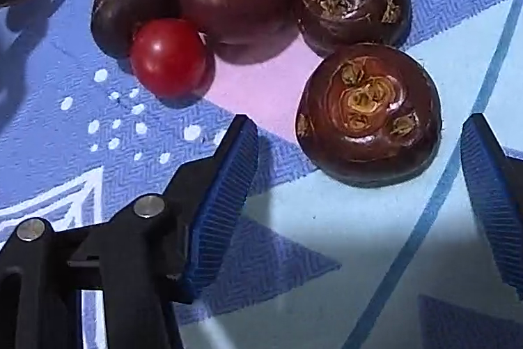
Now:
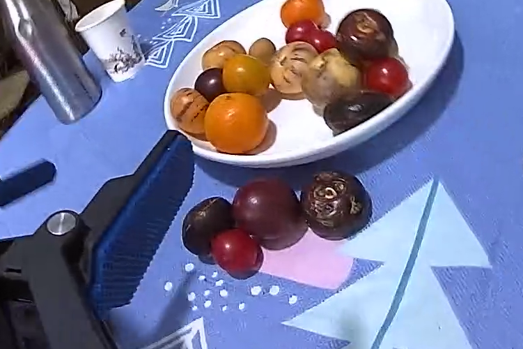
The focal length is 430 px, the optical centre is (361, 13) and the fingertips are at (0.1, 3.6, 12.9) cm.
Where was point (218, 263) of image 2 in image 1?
[138, 73]
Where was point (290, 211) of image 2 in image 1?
[276, 2]
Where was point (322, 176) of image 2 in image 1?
out of view
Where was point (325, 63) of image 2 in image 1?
out of view
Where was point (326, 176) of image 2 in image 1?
out of view
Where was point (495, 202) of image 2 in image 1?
out of view
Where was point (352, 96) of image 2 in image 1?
out of view
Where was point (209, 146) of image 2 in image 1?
out of view
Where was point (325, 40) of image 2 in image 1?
out of view
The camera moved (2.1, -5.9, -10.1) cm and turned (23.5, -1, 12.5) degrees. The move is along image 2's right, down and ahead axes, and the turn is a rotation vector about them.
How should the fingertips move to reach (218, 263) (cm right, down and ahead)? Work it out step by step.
Match in image 1: (138, 73)
Lens distortion: too large to triangulate
Depth: about 21.1 cm
Right of the camera: about -8.4 cm
Down from the camera: about 14.6 cm
Offset = (right, down, depth) - fingertips = (-8.4, 14.6, 21.1) - (0.1, 3.6, 12.9) = (-8.5, 11.0, 8.2) cm
Between the fingers? no
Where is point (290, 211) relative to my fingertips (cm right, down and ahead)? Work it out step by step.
Match in image 1: (276, 2)
Lens distortion: too large to triangulate
Depth: about 23.0 cm
Right of the camera: about -4.1 cm
Down from the camera: about 11.6 cm
Offset = (right, down, depth) - fingertips = (-4.1, 11.6, 23.0) - (0.1, 3.6, 12.9) = (-4.2, 8.0, 10.1) cm
Between the fingers? no
